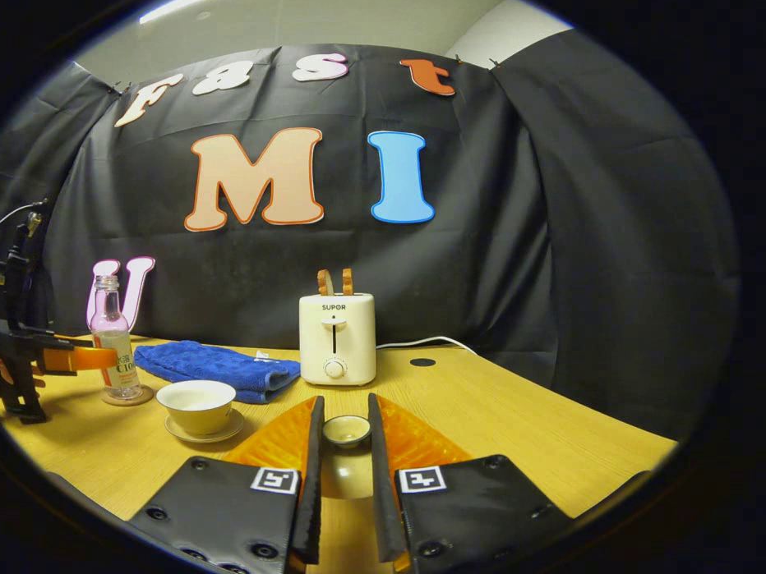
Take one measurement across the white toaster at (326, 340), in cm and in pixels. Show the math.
Physical size ≈ 12.8 cm
Opposite edges: (299, 341), (374, 339)
Size in the image = √((374 - 299)² + (341 - 339)²) = 75 px
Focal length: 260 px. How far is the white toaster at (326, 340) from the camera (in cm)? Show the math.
Distance from the camera = focal length · physical size / size in the image = 260 · 12.8 / 75 = 44.4 cm
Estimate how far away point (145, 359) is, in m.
0.408
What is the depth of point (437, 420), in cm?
27.5
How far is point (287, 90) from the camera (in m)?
0.660
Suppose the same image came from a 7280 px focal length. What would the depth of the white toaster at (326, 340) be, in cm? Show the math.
Distance from the camera = focal length · physical size / size in the image = 7280 · 12.8 / 75 = 1242.5 cm
